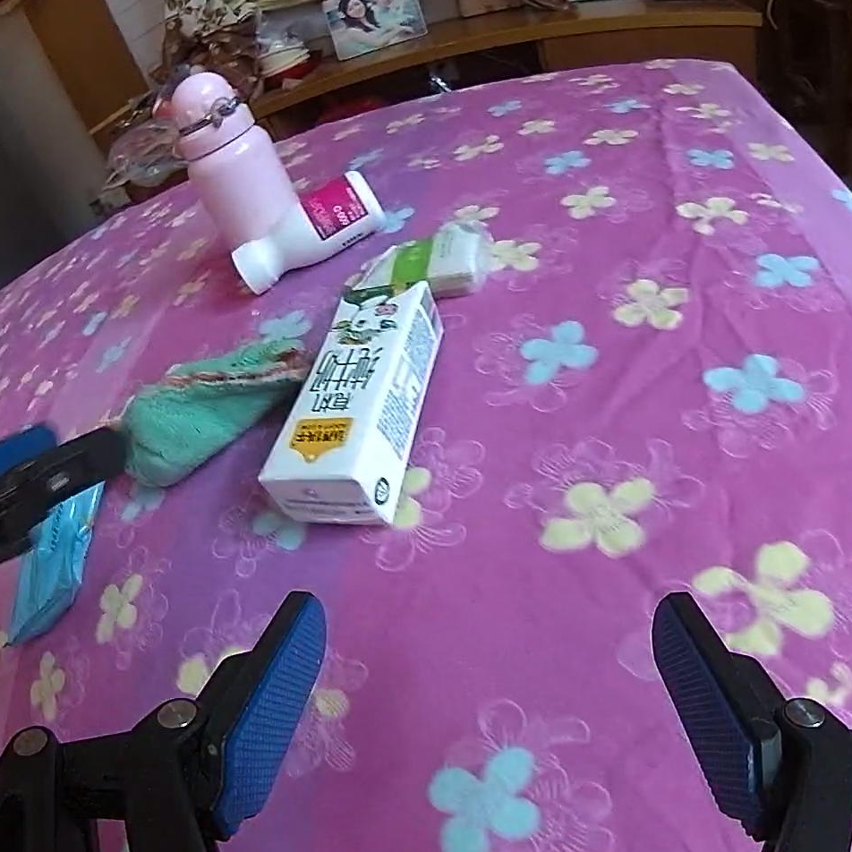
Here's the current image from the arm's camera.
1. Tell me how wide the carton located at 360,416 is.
Maybe 5.3 cm.
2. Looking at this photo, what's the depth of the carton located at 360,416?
It's about 21.4 cm away.
